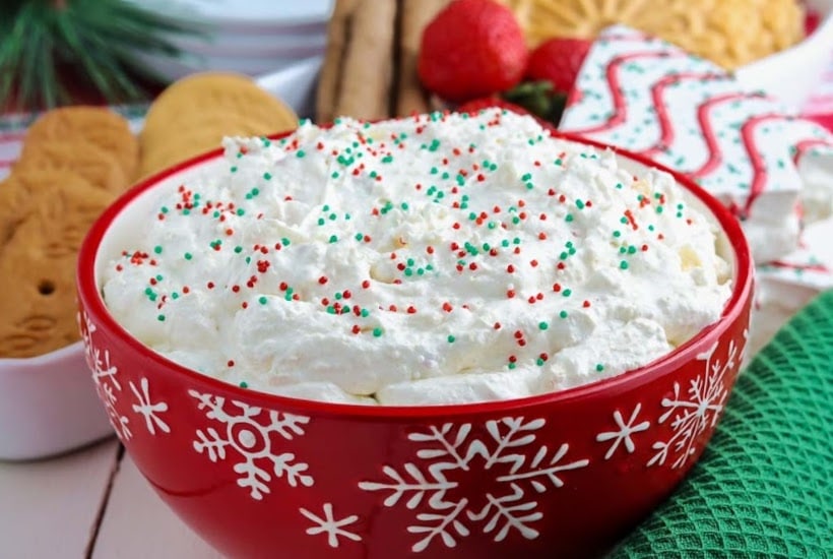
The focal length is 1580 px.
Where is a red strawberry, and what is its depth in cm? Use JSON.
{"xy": [489, 105], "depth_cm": 50.7}
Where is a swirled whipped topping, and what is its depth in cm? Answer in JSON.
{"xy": [418, 262], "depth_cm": 32.7}
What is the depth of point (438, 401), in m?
0.301
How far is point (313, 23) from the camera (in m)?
0.598
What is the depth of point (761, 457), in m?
0.347
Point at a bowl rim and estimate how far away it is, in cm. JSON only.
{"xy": [452, 409], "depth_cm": 29.7}
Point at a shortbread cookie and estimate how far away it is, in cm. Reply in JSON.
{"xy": [207, 117], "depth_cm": 49.3}
